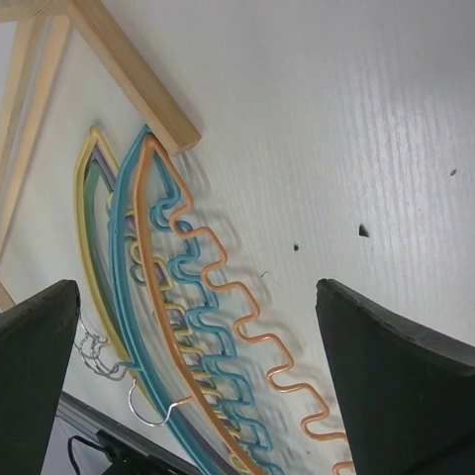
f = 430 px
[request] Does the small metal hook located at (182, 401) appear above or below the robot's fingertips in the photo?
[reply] below
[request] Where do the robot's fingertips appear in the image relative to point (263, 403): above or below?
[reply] above
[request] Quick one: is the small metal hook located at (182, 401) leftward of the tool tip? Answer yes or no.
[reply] yes
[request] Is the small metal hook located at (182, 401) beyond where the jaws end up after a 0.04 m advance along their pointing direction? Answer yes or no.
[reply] yes
